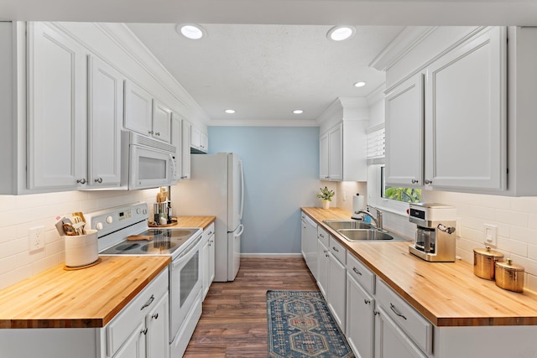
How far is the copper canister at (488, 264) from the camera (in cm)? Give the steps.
Opposite edges: (488, 246), (488, 280)
Real size ≈ 18.6 cm
Apparent size = 280 − 246 = 34 px
Focal length ≈ 250 px
Depth = focal length × real size / apparent size = 250 × 18.6 / 34 = 136.8 cm
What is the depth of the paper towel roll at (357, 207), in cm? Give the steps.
Opposite edges: (358, 193), (357, 219)
Real size ≈ 35.1 cm
Apparent size = √((358 − 357)² + (219 − 193)²) = 26 px
Depth = focal length × real size / apparent size = 250 × 35.1 / 26 = 337.5 cm
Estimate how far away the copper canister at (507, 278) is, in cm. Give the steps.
Opposite edges: (509, 259), (509, 291)
Real size ≈ 15.9 cm
Apparent size = 291 − 259 = 32 px
Depth = focal length × real size / apparent size = 250 × 15.9 / 32 = 124.2 cm
